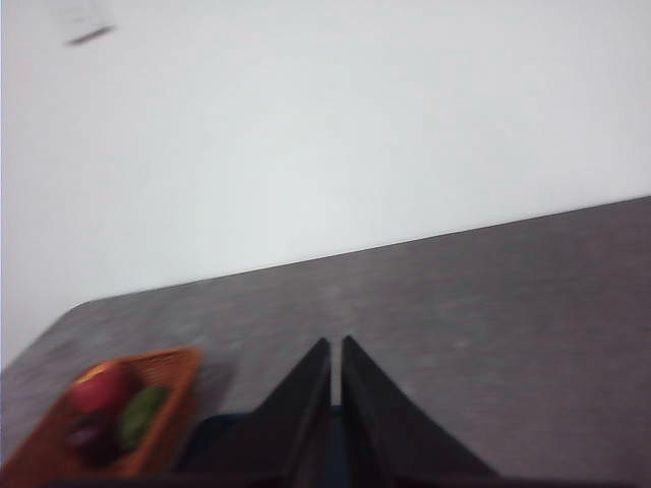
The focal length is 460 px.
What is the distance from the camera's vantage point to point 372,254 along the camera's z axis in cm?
79.5

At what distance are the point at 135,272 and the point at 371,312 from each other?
1.795 feet

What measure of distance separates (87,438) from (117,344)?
0.31 meters

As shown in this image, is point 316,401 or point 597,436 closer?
point 316,401

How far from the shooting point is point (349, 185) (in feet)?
2.54

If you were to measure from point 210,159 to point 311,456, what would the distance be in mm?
757

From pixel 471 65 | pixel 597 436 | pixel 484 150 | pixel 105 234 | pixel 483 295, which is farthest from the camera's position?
pixel 105 234

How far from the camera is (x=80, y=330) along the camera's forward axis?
88.7 cm

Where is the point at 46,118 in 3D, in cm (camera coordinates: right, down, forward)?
(-50.1, -21.7, 80.3)

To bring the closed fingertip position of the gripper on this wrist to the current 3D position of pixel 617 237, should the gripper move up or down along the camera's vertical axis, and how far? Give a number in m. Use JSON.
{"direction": "up", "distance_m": 0.037}

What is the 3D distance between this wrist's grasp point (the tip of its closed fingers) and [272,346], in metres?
0.55

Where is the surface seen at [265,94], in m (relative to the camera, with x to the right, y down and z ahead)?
(-0.107, -0.235, 0.725)

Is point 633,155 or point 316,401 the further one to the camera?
point 633,155

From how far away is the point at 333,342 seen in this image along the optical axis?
61.7 cm

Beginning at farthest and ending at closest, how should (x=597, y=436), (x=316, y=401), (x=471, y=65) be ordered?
(x=471, y=65) → (x=597, y=436) → (x=316, y=401)

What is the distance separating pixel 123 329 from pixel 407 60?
0.67 metres

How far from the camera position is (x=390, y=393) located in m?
0.09

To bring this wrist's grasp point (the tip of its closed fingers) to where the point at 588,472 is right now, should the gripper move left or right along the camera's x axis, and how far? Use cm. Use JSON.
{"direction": "right", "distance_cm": 20.4}

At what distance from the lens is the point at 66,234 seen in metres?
0.92

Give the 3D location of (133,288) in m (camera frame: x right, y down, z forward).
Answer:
(-0.418, 0.096, 0.963)

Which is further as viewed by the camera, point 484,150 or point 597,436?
point 484,150

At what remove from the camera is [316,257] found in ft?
2.80

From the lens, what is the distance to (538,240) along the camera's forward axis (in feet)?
2.22

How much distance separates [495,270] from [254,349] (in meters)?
0.36

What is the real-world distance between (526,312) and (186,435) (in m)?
0.43

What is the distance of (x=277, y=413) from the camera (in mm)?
84

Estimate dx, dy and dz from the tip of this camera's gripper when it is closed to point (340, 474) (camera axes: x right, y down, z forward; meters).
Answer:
(0.005, 0.191, 0.314)
